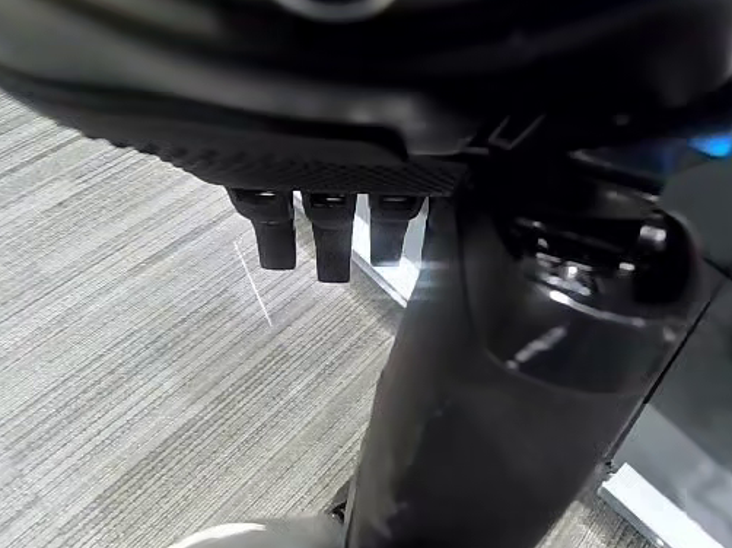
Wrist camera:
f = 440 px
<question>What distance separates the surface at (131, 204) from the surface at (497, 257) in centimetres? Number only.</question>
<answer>76.6</answer>
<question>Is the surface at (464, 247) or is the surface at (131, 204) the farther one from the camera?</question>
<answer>surface at (131, 204)</answer>
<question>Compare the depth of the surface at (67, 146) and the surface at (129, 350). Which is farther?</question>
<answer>surface at (67, 146)</answer>
